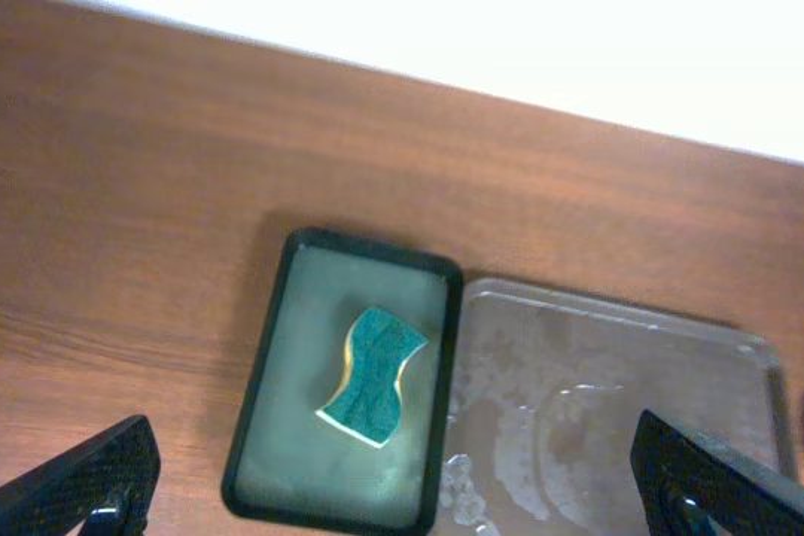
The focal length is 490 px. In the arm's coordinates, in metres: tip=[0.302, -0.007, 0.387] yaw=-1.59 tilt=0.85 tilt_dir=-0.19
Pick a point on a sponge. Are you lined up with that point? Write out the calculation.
Sponge: at (383, 341)
Going straight down, the gripper lands at: (317, 455)
Gap right in the image ≈ 0.055 m
Gap up in the image ≈ 0.104 m
Image right, in the arm's axes = (cos(yaw), sin(yaw)) = (cos(-1.59), sin(-1.59)) = (-0.019, -1.000)
Image up, in the arm's axes = (-sin(yaw), cos(yaw)) = (1.000, -0.019)
Move = gap right × image right + gap up × image up = 0.055 × (-0.019, -1.000) + 0.104 × (1.000, -0.019) = (0.103, -0.057) m
New position = tip + move = (0.302, -0.007) + (0.103, -0.057) = (0.405, -0.064) m
Length of the move = √(0.103² + (-0.057)²) = 0.118 m
Lined up (within 0.02 m)? 0.118 ≥ 0.02, so no
